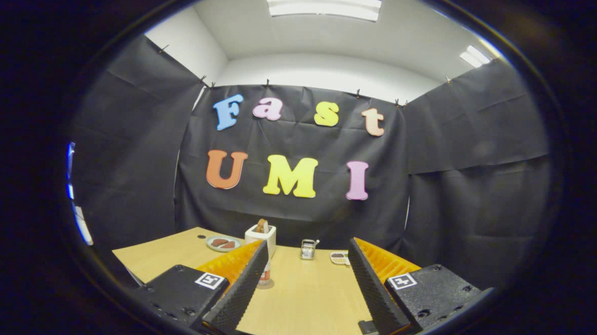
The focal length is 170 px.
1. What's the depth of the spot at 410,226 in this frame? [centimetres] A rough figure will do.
92 cm
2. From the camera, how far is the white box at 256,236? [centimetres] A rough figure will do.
66 cm
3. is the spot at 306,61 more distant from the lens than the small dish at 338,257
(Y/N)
Y
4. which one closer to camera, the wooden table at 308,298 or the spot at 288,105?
the wooden table at 308,298
